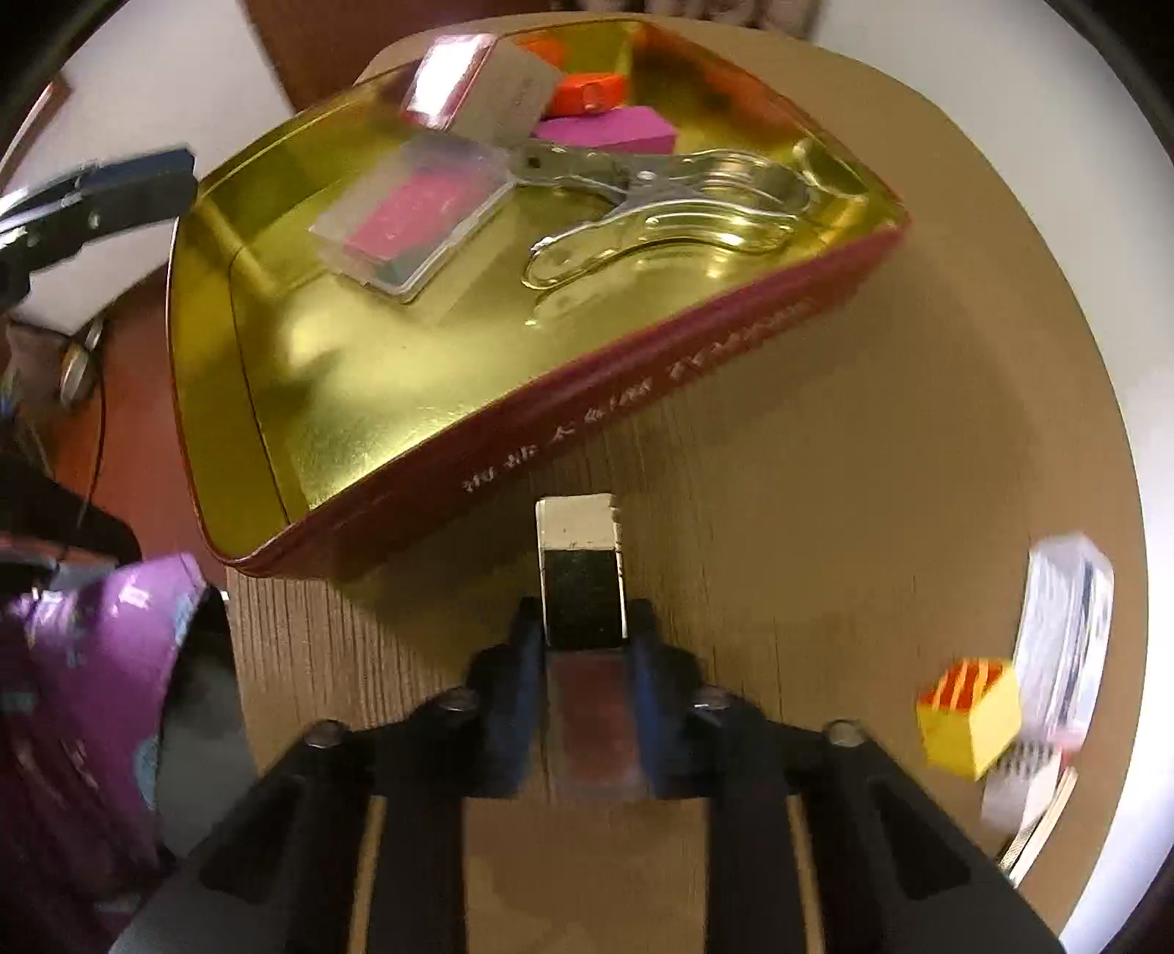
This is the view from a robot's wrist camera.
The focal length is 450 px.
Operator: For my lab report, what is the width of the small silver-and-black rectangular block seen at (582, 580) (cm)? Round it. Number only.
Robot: 2
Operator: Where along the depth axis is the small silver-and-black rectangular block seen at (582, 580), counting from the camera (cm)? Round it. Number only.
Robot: 11
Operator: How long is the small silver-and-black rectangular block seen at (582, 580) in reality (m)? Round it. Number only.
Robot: 0.04
